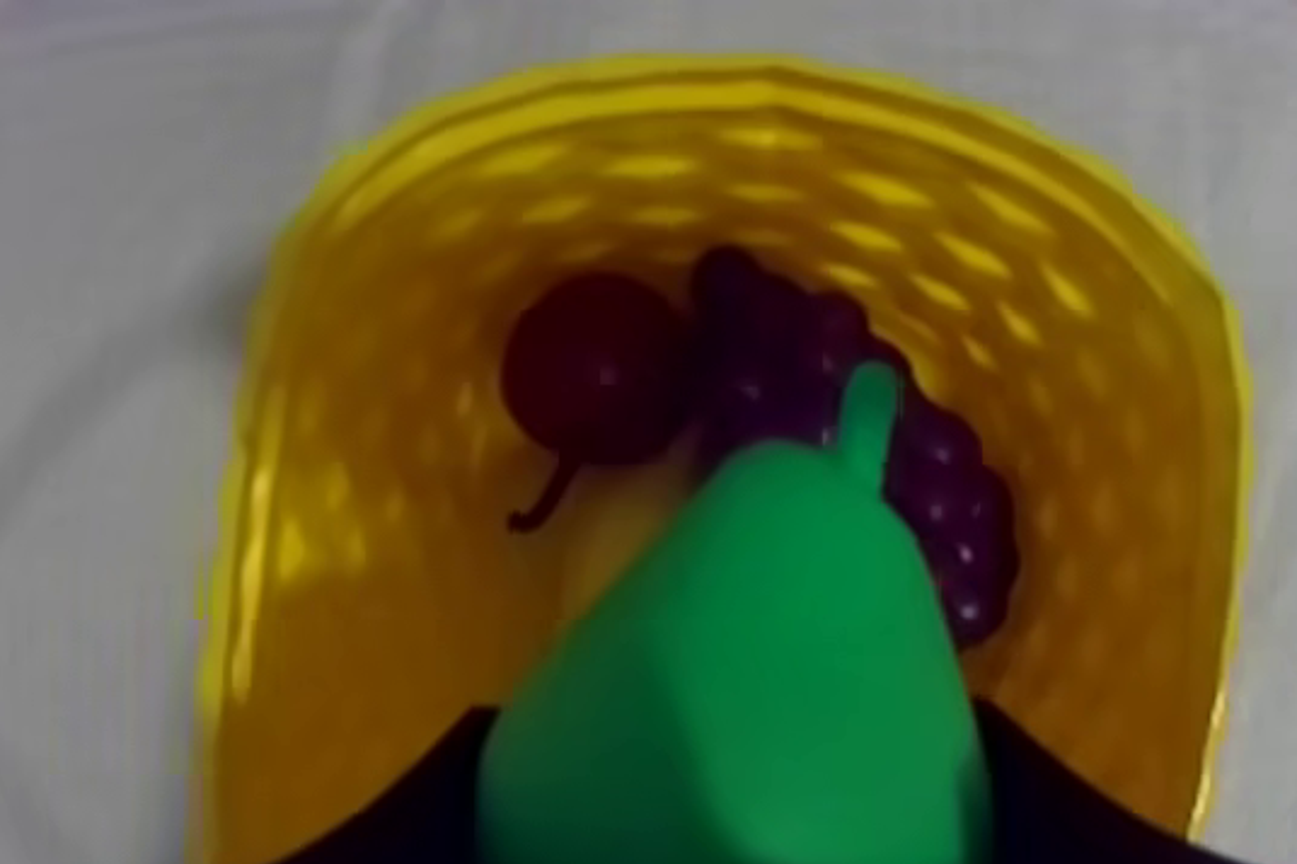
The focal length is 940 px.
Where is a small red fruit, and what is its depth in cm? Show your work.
Pixel: (591, 364)
Edges: (506, 401), (683, 401)
Apparent size = 683 - 506 = 177 px
Real size ≈ 4.7 cm
Distance from the camera = focal length · real size / apparent size = 940 · 4.7 / 177 = 25.0 cm
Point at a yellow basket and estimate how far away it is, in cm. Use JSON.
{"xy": [378, 291], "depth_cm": 20.6}
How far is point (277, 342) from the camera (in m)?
0.178
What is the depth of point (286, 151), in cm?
30.2
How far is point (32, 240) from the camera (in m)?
0.308
